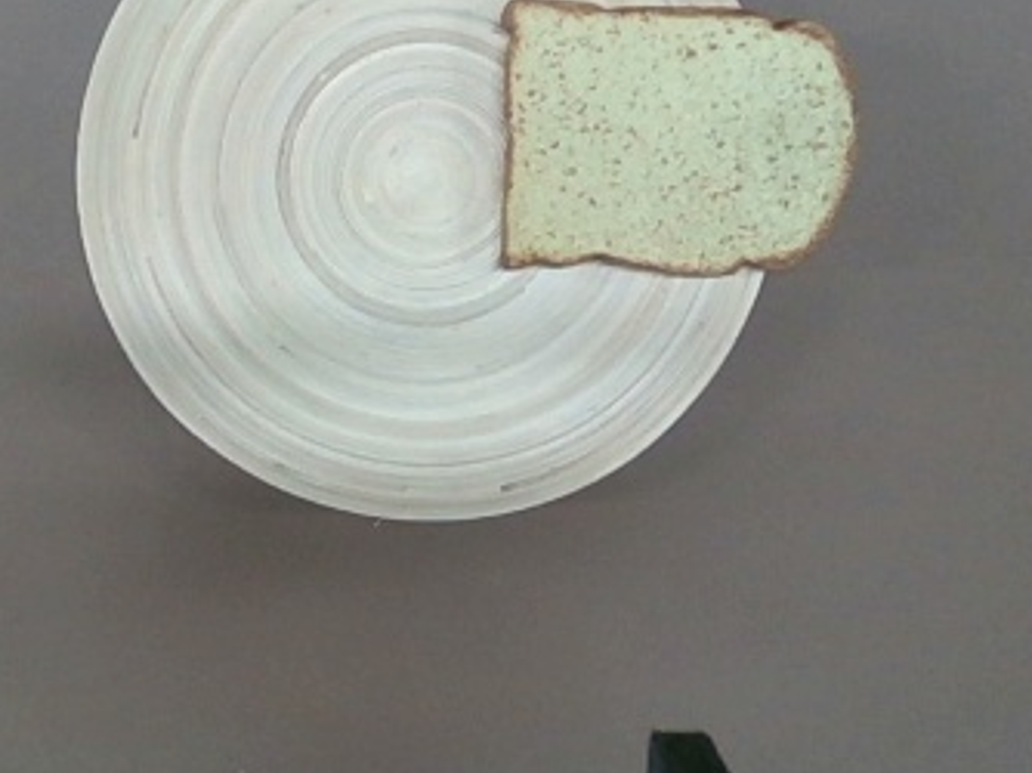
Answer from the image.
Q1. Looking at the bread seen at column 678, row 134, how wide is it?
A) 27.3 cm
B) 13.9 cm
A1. B

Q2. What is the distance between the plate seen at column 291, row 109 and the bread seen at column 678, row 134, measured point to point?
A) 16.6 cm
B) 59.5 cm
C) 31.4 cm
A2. A

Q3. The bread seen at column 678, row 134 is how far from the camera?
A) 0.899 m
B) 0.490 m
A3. B

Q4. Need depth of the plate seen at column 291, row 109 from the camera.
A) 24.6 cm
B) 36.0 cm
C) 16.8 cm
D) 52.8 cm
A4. D

